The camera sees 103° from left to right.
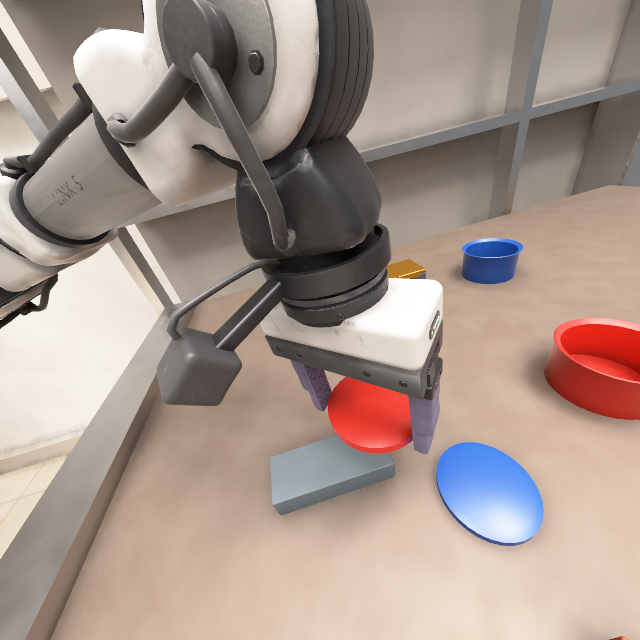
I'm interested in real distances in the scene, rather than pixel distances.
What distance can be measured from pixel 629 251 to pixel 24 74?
1.276 meters

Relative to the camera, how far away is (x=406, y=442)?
19.7 centimetres

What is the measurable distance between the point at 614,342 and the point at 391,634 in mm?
396

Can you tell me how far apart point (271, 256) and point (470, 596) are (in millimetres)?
290

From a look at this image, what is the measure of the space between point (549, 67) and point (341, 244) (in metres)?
1.223

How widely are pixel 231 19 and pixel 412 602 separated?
13.47 inches

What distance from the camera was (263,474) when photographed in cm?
30.4

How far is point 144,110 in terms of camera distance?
0.263ft

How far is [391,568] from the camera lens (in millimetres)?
216

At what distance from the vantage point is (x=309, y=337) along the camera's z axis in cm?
15.2

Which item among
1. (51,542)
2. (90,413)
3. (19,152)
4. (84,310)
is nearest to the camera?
(51,542)

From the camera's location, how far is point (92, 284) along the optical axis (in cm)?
119.8

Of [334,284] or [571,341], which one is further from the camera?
[571,341]

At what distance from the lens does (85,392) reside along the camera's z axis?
149.1 cm

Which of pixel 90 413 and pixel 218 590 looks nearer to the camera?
pixel 218 590

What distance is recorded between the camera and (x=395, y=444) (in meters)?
0.193

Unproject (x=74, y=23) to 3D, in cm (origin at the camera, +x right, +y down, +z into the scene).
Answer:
(-53.5, -64.7, 54.8)

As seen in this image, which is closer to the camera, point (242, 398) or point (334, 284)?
point (334, 284)

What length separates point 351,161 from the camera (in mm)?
111

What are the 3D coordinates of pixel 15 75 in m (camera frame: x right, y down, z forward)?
(-0.581, -0.467, 0.480)

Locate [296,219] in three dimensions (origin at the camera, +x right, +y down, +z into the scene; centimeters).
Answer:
(-0.9, -3.9, 9.8)

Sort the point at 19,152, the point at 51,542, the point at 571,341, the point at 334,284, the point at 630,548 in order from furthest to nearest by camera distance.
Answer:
the point at 19,152 > the point at 571,341 > the point at 51,542 > the point at 630,548 > the point at 334,284

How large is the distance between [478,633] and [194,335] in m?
0.284
